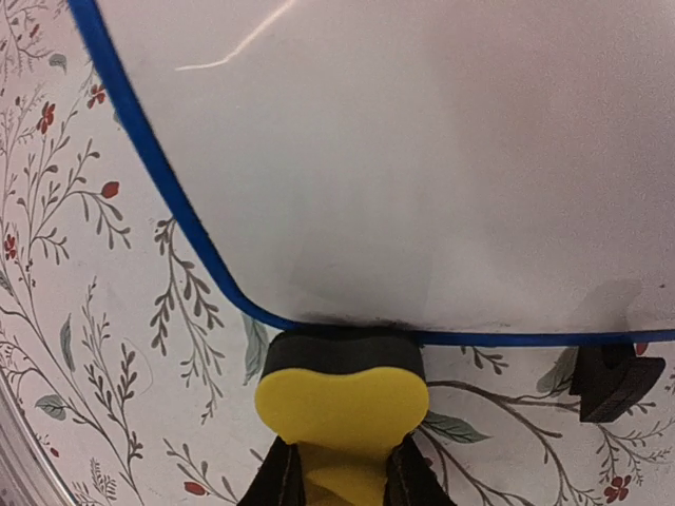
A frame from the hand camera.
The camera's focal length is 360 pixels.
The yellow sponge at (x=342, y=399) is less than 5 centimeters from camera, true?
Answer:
No
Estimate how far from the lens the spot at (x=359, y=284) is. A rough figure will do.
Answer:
8 centimeters
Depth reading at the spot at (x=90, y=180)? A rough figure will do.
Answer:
13 centimeters
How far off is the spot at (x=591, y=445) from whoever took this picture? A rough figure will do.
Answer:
9 centimeters
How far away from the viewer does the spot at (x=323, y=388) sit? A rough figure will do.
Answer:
7 centimeters
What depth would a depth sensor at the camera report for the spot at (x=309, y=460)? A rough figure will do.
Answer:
8 centimeters
